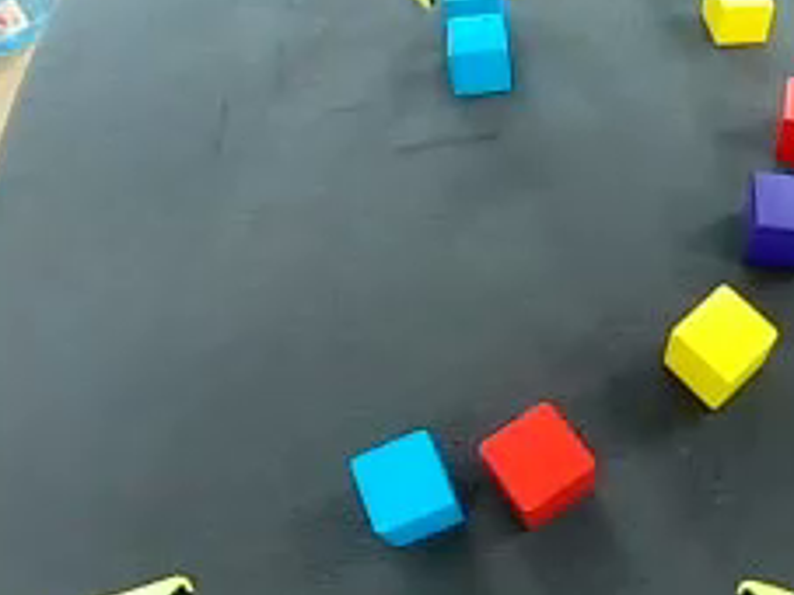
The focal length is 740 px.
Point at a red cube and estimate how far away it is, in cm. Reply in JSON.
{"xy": [540, 463], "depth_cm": 25.1}
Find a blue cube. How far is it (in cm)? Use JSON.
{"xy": [407, 491], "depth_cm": 25.3}
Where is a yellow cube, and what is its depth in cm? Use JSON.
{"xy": [718, 344], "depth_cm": 26.1}
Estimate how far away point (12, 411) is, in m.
0.33
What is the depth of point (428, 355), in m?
0.31
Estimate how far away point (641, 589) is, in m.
0.25
